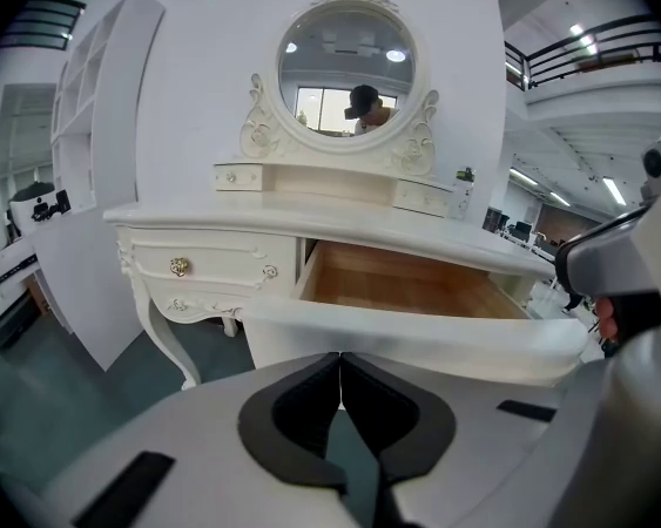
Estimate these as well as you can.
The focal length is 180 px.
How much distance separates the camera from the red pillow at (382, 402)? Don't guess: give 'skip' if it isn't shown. skip
Give the pixel coordinates of a gold knob. Don't guess: give 'skip' if it isn't shown. (179, 266)
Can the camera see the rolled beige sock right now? No.
